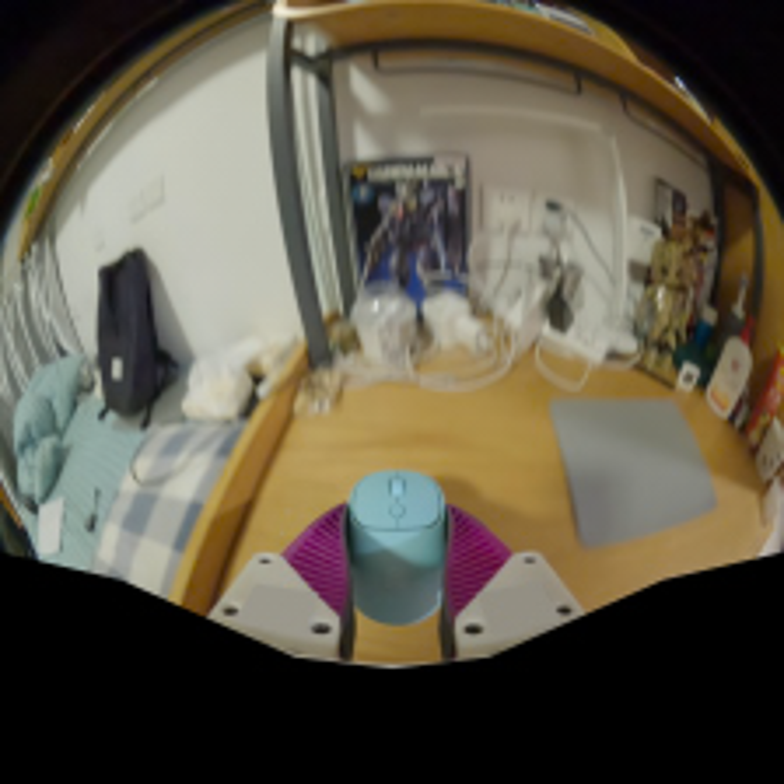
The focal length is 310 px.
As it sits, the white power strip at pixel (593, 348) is 4 centimetres tall.
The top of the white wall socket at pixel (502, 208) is 24 centimetres above the table.
